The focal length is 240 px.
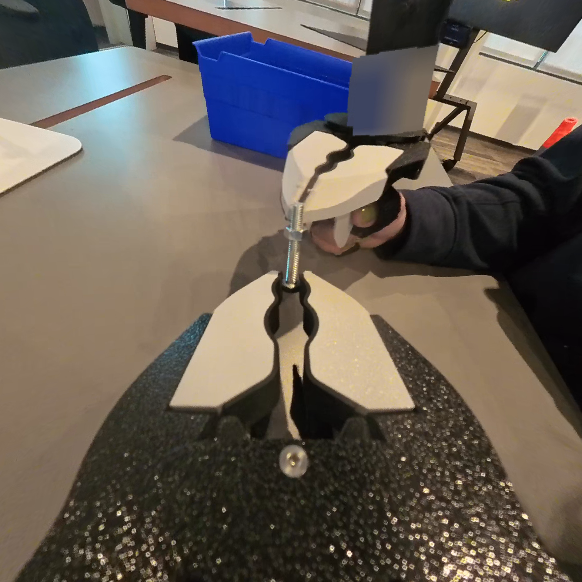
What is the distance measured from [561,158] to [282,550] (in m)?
0.40

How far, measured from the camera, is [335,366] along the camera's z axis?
0.07 m

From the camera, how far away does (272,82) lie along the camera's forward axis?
297 millimetres

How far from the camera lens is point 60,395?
13.6 centimetres

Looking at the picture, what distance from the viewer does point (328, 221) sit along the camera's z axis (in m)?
0.19

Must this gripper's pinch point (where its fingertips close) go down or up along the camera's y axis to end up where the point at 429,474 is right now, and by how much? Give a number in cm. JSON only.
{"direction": "down", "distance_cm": 4.5}

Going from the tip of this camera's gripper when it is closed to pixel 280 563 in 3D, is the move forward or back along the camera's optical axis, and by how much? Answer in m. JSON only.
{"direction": "back", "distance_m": 0.106}

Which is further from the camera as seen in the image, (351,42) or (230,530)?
(351,42)

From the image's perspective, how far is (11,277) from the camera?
17.4 centimetres

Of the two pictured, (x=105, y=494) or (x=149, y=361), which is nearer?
(x=105, y=494)

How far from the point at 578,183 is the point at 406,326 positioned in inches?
8.66

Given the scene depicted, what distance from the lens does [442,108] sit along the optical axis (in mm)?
2985

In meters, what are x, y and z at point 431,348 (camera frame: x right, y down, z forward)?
(0.118, 0.049, 0.206)

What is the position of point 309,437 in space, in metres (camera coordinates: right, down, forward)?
(0.011, 0.088, 0.147)

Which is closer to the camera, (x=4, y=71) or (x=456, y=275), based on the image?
(x=456, y=275)

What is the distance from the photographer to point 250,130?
0.35 m

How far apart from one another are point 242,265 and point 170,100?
418 mm

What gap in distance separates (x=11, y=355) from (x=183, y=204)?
18.3cm

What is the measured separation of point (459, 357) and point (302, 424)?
14.7 cm

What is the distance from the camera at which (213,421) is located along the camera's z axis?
62 millimetres

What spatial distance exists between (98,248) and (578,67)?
4956 mm

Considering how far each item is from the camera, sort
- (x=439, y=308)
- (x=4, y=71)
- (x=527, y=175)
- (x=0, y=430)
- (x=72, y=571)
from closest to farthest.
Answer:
(x=72, y=571)
(x=0, y=430)
(x=439, y=308)
(x=527, y=175)
(x=4, y=71)

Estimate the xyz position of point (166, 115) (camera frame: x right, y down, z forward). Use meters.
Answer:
(-0.201, -0.284, 0.394)

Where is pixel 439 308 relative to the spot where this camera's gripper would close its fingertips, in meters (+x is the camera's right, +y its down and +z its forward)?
(0.145, 0.026, 0.094)

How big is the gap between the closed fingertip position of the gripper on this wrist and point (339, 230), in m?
0.04

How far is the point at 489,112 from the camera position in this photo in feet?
10.26

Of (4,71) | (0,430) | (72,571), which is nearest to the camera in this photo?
(72,571)
